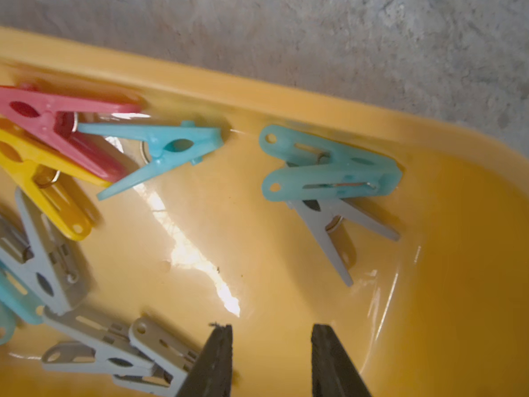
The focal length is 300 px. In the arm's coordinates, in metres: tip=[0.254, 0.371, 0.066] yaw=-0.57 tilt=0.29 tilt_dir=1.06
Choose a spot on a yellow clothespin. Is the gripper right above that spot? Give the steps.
Yellow clothespin: at (37, 169)
Where the gripper would land: (276, 262)
Offset right in the picture ~ -0.098 m
Offset up in the picture ~ 0.042 m
Picture right, in the arm's axes = (cos(yaw), sin(yaw)) = (cos(-0.57), sin(-0.57)) = (0.842, -0.540)
Picture up, in the arm's axes = (-sin(yaw), cos(yaw)) = (0.540, 0.842)
Move = offset right * picture right + offset up * picture up = -0.098 * (0.842, -0.540) + 0.042 * (0.540, 0.842) = (-0.060, 0.088) m
Target = tip + move = (0.254, 0.371) + (-0.060, 0.088) = (0.194, 0.459) m
Length of the move = sqrt((-0.060)**2 + 0.088**2) = 0.107 m
Lined up (within 0.02 m)? 0.107 >= 0.02, so no
